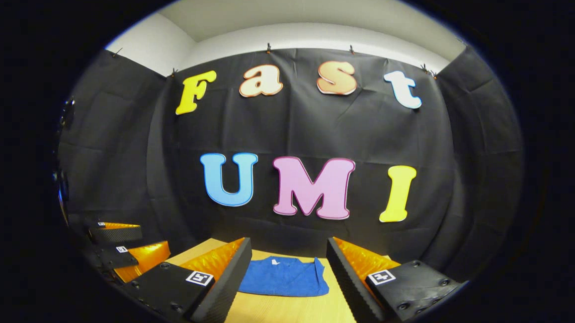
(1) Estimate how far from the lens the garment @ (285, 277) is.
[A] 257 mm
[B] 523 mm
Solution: B
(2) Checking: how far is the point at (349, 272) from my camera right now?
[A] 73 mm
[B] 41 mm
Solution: A
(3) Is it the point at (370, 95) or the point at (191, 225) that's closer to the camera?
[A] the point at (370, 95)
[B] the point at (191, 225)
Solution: A
